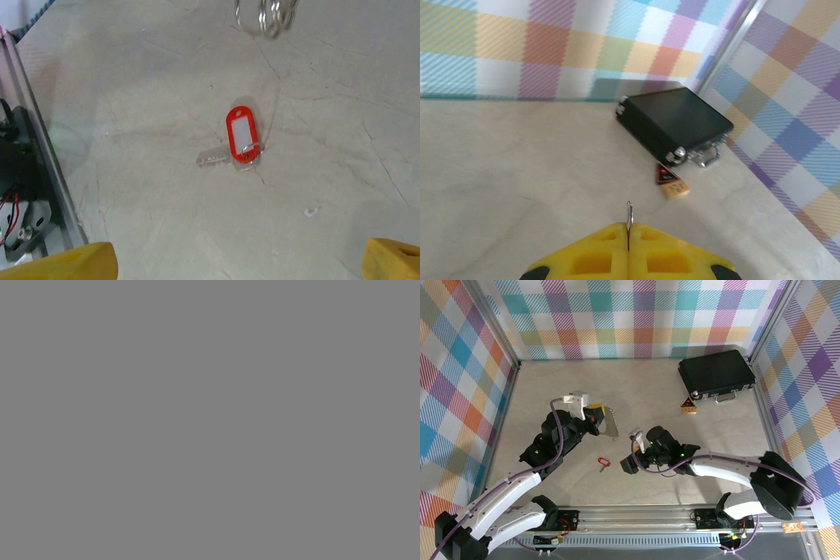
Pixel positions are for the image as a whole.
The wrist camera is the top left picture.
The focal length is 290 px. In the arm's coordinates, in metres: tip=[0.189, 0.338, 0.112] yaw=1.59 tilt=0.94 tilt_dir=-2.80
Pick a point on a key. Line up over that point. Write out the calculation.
Key: at (243, 134)
Spot straight below the gripper: (304, 265)
Offset right in the image ≈ -0.036 m
Offset up in the image ≈ 0.093 m
Image right, in the arm's axes = (cos(yaw), sin(yaw)) = (cos(1.59), sin(1.59)) = (-0.019, 1.000)
Image up, in the arm's axes = (-sin(yaw), cos(yaw)) = (-1.000, -0.019)
Move = offset right × image right + offset up × image up = -0.036 × (-0.019, 1.000) + 0.093 × (-1.000, -0.019) = (-0.092, -0.038) m
Target = tip + move = (0.189, 0.338) + (-0.092, -0.038) = (0.097, 0.300) m
Length of the move = √((-0.092)² + (-0.038)²) = 0.100 m
Lined up to begin with (within 0.02 m)? 0.100 ≥ 0.02, so no
